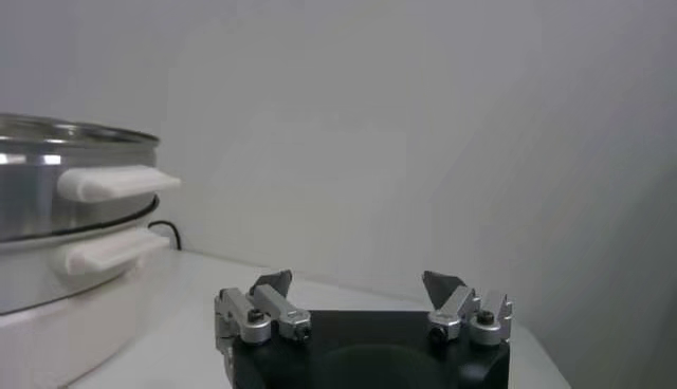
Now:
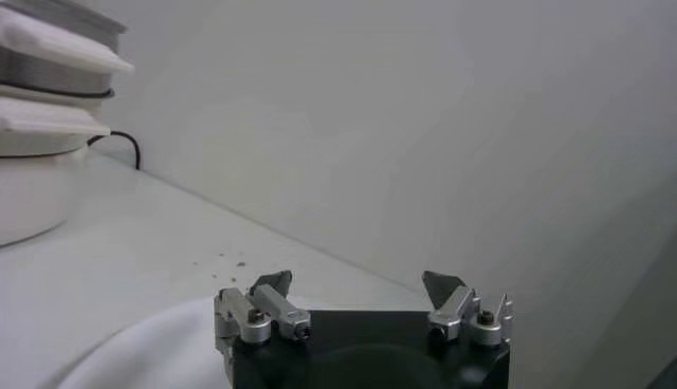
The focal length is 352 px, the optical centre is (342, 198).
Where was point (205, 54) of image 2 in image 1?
[220, 131]
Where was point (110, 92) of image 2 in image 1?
[156, 200]
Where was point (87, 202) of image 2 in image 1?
[147, 298]
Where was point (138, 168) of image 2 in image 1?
[179, 249]
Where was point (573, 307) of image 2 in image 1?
[628, 296]
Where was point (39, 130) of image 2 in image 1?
[117, 263]
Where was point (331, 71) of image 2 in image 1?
[340, 122]
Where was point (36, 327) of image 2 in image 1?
out of view
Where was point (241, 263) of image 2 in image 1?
hidden
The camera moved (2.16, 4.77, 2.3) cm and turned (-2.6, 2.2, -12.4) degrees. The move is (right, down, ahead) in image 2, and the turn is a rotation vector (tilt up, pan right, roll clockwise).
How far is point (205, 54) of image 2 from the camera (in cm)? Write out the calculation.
In image 1: (220, 131)
Lens distortion: small
Without the rotation = (220, 131) rotated by (2.6, -2.2, 12.4) degrees = (223, 87)
Shift in y = 87 - 54 = 33 px
Pixels from centre = 87 - 198 = -111 px
Depth = (focal length × move down - pixels from centre × move ahead) / shift = (352 × 4.77 - (-111) × 2.3) / 33 = (1679.04 - (-255.3)) / 33 = 1934.34 / 33 = 58.6 cm
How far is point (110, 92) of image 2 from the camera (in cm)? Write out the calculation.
In image 1: (156, 200)
Lens distortion: small
Without the rotation = (156, 200) rotated by (2.6, -2.2, 12.4) degrees = (144, 142)
Shift in y = 142 - 92 = 50 px
Pixels from centre = 142 - 198 = -56 px
Depth = (focal length × move down - pixels from centre × move ahead) / shift = (352 × 4.77 - (-56) × 2.3) / 50 = (1679.04 - (-128.8)) / 50 = 1807.84 / 50 = 36.2 cm
